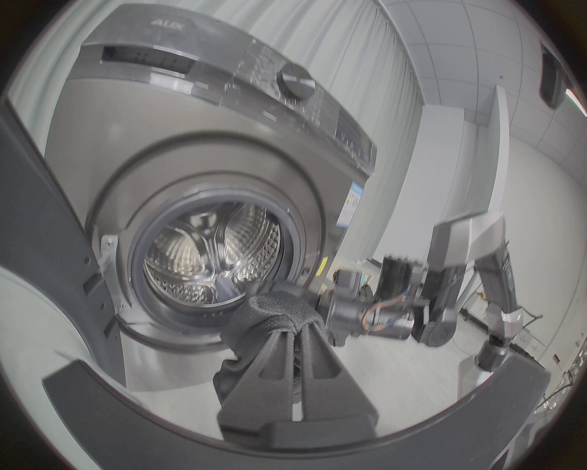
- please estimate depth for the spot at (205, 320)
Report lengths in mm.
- 317 mm
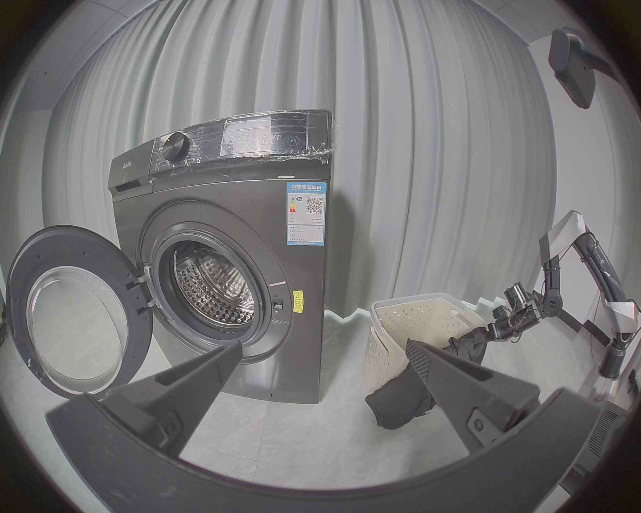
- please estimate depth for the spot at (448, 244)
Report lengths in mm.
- 890 mm
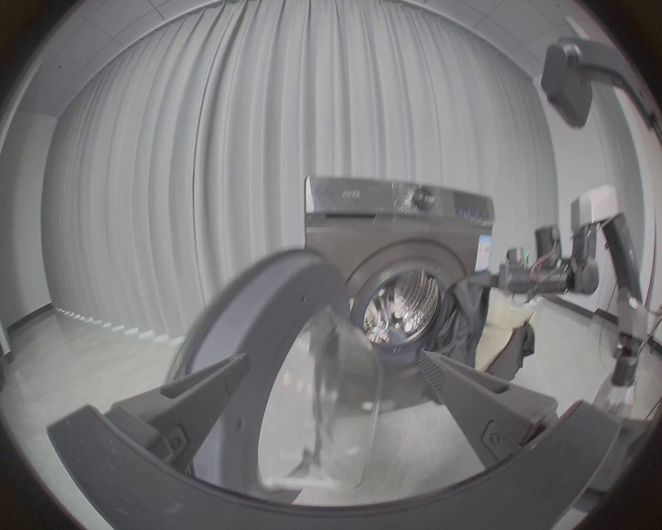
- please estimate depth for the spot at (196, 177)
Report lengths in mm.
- 763 mm
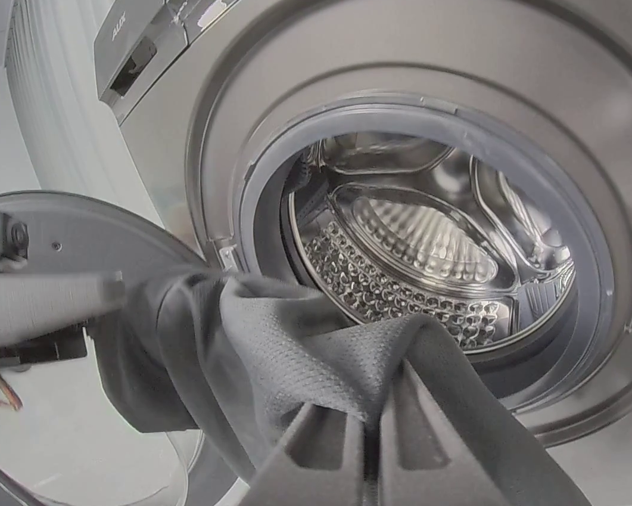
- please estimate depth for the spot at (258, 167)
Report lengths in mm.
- 249 mm
